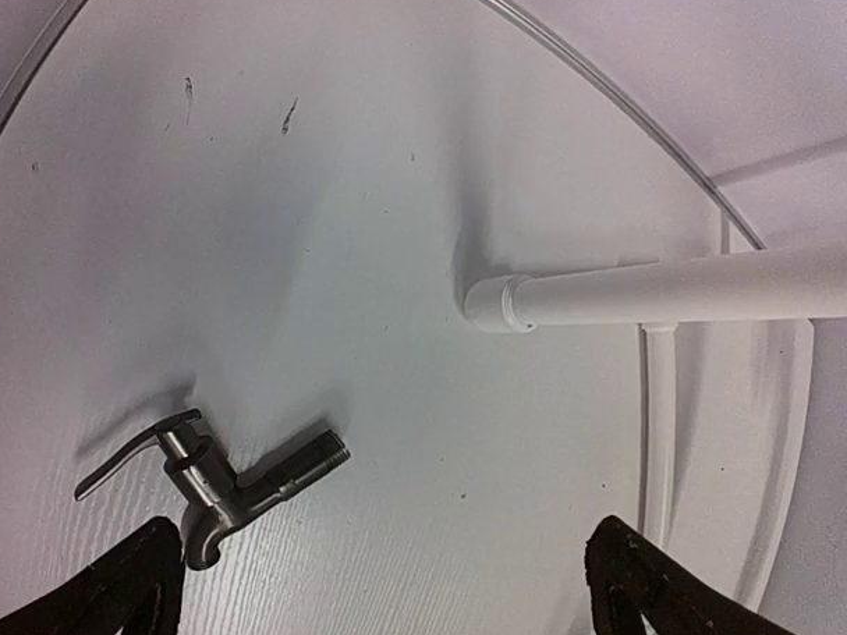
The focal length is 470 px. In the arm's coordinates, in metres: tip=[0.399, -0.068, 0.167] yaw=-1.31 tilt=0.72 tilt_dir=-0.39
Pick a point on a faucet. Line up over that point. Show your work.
Faucet: at (198, 468)
Where the gripper would land: (247, 433)
Error right in the image ≈ -0.029 m
Error up in the image ≈ -0.013 m
Image right, in the arm's axes = (cos(yaw), sin(yaw)) = (cos(-1.31), sin(-1.31)) = (0.258, -0.966)
Image up, in the arm's axes = (-sin(yaw), cos(yaw)) = (0.966, 0.258)
Move = error right * image right + error up * image up = -0.029 * (0.258, -0.966) + (-0.013) * (0.966, 0.258) = (-0.020, 0.025) m
Target = tip + move = (0.399, -0.068) + (-0.020, 0.025) = (0.379, -0.043) m
Length of the move = sqrt((-0.020)^2 + 0.025^2) = 0.032 m
Already lined up (within 0.02 m)? 0.032 >= 0.02, so no
